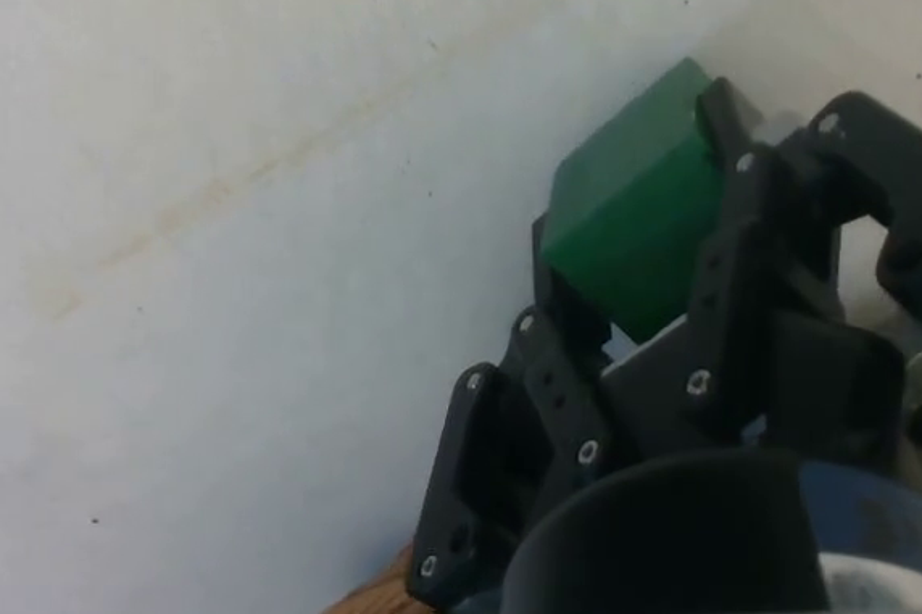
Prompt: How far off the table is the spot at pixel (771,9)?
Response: approx. 0.0 cm

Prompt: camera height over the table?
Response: approx. 27.8 cm

